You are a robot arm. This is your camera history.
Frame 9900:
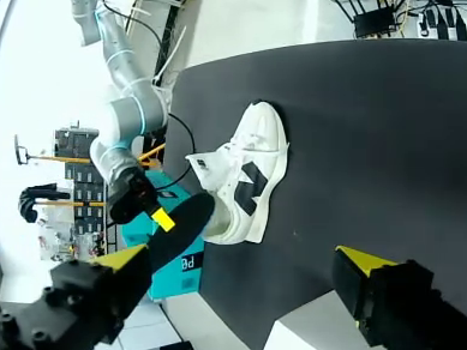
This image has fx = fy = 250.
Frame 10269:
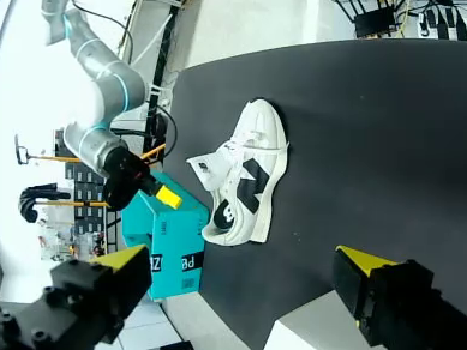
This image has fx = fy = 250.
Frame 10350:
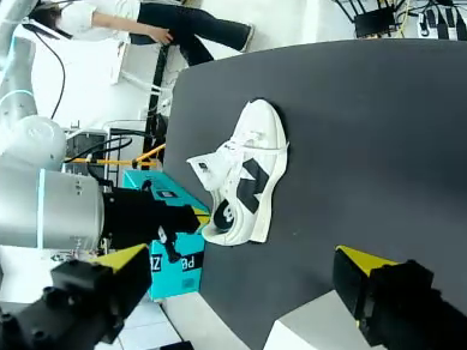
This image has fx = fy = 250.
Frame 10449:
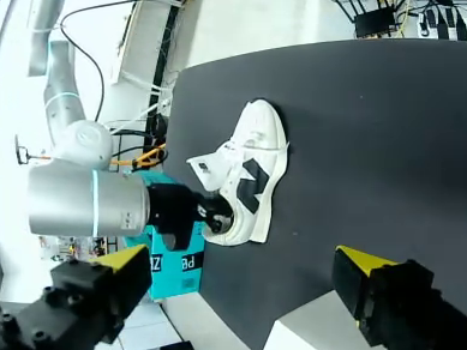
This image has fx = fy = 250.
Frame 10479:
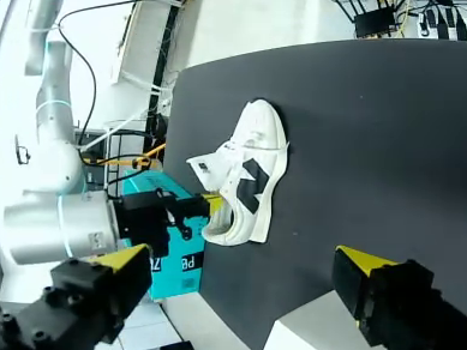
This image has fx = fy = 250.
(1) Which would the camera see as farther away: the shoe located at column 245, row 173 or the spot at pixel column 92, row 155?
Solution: The spot at pixel column 92, row 155
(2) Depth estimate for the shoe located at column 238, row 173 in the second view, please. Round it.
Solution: 45 centimetres
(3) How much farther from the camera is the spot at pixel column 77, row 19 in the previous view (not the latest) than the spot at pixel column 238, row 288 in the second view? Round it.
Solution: 174 centimetres
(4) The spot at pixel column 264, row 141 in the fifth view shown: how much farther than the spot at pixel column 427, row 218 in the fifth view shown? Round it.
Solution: 18 centimetres
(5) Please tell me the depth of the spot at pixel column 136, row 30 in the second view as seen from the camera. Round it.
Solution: 283 centimetres
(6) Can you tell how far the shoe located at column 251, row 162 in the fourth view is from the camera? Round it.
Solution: 44 centimetres
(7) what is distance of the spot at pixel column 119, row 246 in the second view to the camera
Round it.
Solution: 345 centimetres
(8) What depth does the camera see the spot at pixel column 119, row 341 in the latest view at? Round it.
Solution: 238 centimetres
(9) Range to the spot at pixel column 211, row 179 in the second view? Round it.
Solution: 41 centimetres
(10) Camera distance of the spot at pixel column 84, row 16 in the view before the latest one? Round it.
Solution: 235 centimetres
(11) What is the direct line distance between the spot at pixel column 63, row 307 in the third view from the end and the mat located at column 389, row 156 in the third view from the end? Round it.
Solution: 37 centimetres
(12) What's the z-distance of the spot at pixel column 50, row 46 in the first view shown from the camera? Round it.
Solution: 223 centimetres
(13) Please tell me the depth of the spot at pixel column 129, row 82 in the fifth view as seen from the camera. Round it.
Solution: 299 centimetres
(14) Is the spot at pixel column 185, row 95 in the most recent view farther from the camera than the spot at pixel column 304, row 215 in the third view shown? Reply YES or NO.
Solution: YES
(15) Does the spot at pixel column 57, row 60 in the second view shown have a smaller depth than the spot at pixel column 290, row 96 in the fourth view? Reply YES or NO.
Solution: NO
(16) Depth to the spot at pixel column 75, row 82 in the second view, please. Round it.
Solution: 257 centimetres
